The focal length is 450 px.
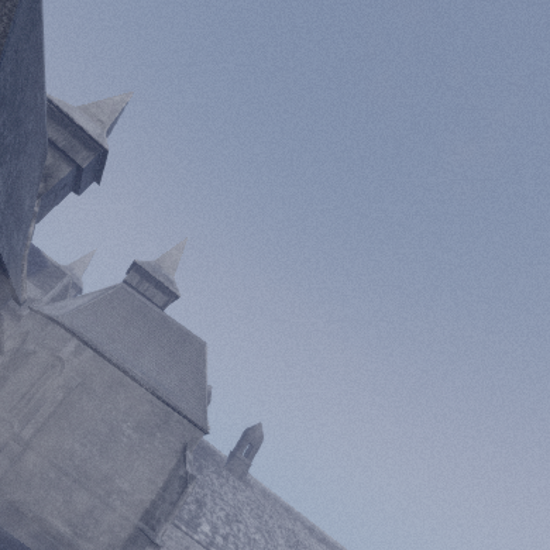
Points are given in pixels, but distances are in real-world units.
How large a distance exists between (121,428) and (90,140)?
48.8 ft

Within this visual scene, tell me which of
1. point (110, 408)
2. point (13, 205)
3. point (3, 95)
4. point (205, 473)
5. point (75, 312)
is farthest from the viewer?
point (205, 473)

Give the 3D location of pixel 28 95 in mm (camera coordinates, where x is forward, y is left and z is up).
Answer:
(13804, 8219, 5988)

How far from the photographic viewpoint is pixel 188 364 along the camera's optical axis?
26.8 meters

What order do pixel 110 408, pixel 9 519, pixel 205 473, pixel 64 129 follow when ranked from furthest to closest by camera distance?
1. pixel 205 473
2. pixel 110 408
3. pixel 64 129
4. pixel 9 519

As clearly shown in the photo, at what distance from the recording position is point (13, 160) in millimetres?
13473

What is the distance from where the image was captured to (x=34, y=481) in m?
20.9

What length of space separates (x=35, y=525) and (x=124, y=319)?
35.4 feet

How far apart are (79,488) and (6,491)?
3219 millimetres

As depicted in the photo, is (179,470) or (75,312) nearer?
(179,470)

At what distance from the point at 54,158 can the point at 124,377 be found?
1194cm

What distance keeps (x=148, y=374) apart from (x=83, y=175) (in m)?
11.3

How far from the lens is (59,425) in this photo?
2210cm

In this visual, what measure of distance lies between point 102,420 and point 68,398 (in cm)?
208

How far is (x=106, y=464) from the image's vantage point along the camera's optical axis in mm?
22198

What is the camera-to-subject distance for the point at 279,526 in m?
40.4

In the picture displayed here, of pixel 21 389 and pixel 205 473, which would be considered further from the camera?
pixel 205 473

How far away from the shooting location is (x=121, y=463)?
22427 mm

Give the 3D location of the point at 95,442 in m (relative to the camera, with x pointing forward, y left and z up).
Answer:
(22.35, 9.11, -8.23)

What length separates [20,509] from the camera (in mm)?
20317

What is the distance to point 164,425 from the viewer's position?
77.5 ft

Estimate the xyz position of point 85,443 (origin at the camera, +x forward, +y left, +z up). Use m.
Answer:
(22.20, 9.56, -8.26)
